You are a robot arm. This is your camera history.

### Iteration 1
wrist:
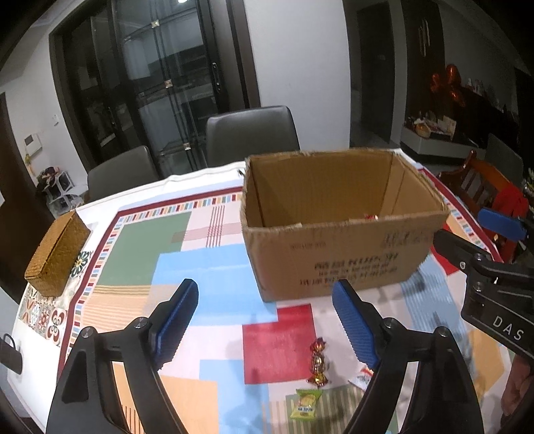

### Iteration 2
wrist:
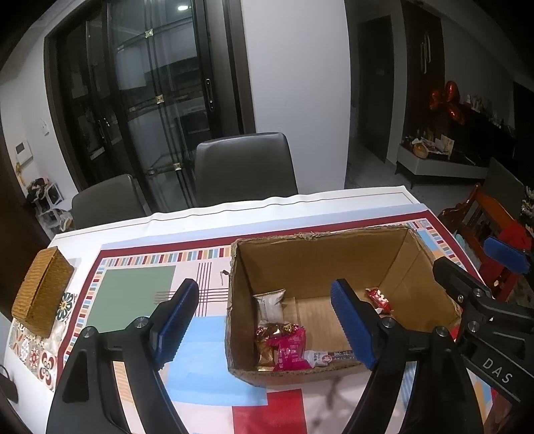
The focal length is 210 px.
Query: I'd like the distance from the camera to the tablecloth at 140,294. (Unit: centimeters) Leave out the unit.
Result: 35.9
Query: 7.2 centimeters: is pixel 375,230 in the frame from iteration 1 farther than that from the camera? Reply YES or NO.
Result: YES
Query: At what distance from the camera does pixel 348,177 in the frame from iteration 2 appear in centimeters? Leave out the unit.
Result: 211.4
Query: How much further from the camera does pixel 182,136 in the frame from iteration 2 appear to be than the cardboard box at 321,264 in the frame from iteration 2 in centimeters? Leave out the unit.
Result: 95.1
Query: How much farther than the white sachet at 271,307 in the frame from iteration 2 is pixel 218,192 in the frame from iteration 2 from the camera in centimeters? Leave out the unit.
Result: 51.9
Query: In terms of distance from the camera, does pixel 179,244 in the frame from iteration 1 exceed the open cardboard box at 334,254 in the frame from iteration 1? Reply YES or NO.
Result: YES
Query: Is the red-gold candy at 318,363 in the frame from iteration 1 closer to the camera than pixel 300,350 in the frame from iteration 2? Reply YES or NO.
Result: YES
